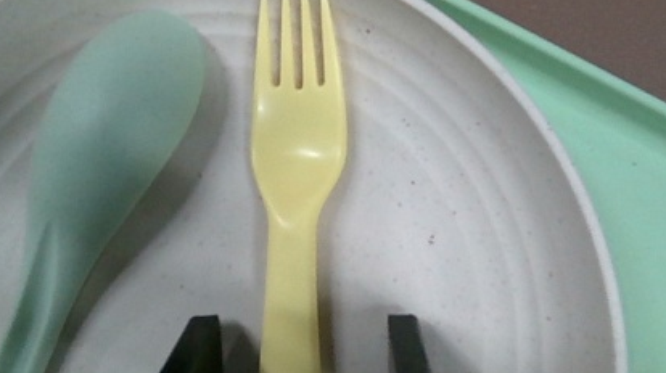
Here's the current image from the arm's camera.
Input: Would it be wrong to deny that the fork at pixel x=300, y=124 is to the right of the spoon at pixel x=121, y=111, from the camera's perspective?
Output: yes
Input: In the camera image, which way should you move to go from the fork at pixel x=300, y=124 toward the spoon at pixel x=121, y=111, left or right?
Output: left
